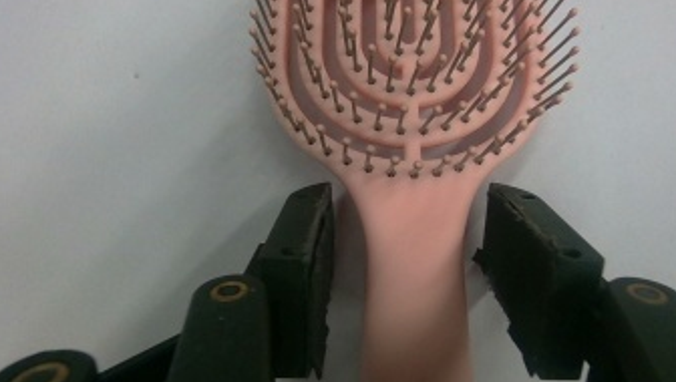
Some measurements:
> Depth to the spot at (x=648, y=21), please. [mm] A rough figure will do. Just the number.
114
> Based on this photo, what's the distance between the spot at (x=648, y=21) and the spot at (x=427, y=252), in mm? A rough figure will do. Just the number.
96
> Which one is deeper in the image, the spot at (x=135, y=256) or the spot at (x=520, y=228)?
spot at (x=135, y=256)
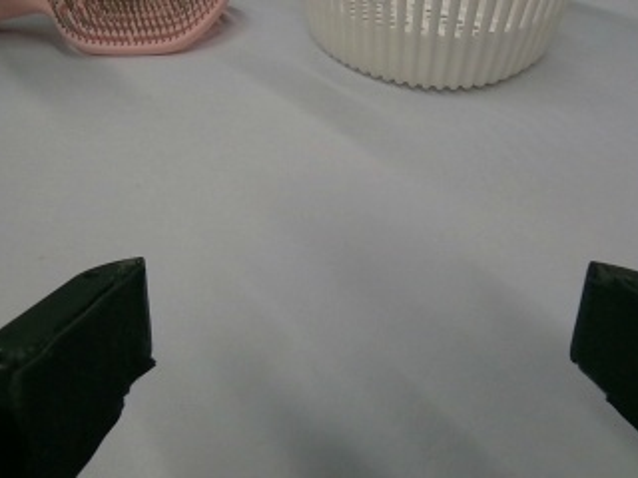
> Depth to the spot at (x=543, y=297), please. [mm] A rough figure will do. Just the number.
151
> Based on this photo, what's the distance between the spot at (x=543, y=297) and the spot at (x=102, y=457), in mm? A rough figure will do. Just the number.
152
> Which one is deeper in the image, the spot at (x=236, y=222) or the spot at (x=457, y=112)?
spot at (x=457, y=112)
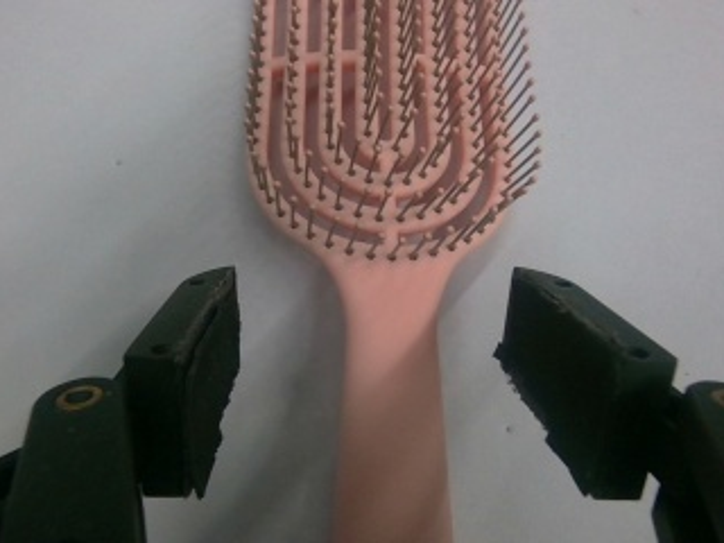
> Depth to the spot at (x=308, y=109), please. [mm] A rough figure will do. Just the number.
133
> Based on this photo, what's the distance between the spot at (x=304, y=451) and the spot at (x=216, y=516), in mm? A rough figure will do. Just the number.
27
